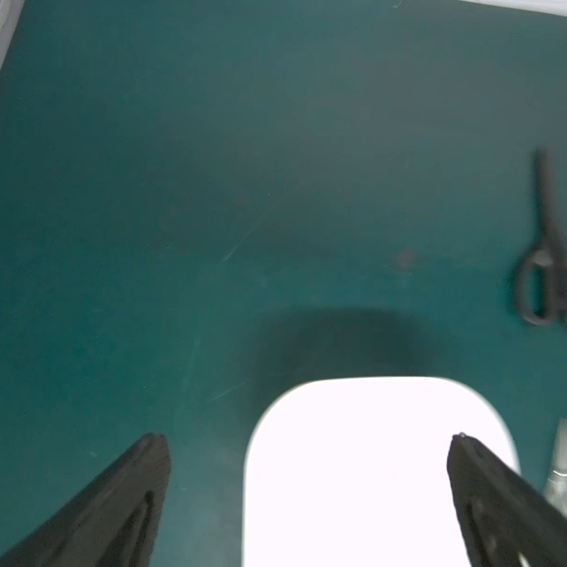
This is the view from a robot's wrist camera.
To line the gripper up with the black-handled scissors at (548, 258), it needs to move 21.6 cm to the right.
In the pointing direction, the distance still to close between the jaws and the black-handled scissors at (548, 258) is 20.0 cm.
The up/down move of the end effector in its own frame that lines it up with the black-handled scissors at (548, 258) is 2.9 cm down.
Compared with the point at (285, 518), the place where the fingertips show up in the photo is higher.
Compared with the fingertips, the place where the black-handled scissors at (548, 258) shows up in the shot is higher.
